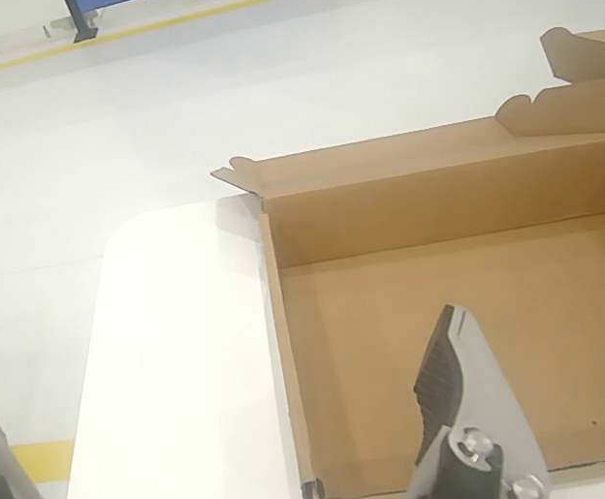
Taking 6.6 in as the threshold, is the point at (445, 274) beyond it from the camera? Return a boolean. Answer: True
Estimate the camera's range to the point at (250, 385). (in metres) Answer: Close to 0.350 m.
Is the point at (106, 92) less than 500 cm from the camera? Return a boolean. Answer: True
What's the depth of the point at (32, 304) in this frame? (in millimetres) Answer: That's 1342 mm.
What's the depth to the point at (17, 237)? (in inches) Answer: The point at (17, 237) sits about 61.3 in away.
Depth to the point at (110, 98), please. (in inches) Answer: It's roughly 85.5 in from the lens.
